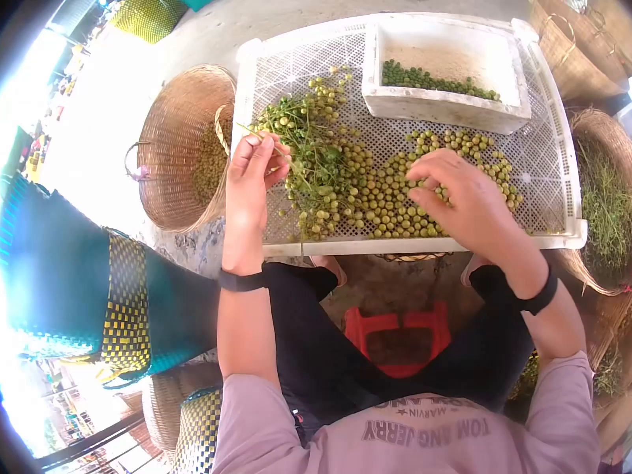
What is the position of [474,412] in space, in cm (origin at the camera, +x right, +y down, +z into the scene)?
(19.1, 21.9, 19.3)

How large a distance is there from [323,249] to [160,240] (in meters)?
1.442

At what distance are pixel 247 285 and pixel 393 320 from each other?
52.9cm

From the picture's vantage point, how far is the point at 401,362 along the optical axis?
0.864 metres

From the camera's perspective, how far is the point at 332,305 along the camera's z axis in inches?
38.63

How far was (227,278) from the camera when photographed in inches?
11.50

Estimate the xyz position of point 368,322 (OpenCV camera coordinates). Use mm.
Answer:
(182, 304, 809)

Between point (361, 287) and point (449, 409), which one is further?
point (361, 287)

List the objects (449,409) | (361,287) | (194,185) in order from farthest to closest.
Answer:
(194,185)
(361,287)
(449,409)

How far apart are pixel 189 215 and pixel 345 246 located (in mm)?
751

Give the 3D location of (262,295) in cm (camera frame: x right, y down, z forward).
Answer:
(-7.4, 7.9, 32.0)

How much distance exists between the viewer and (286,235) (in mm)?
540

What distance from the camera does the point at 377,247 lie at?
443mm

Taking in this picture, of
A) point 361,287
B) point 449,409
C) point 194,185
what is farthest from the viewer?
point 194,185

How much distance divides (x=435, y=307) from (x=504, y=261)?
0.707 m

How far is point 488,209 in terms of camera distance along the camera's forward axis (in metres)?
0.190

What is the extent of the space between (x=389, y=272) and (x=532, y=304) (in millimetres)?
717

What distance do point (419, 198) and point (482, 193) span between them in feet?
0.229

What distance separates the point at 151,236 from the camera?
1.403 metres

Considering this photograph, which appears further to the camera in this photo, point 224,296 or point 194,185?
point 194,185

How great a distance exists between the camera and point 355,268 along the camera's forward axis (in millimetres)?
939

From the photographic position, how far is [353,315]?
0.910 m

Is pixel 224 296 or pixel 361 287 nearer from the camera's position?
pixel 224 296
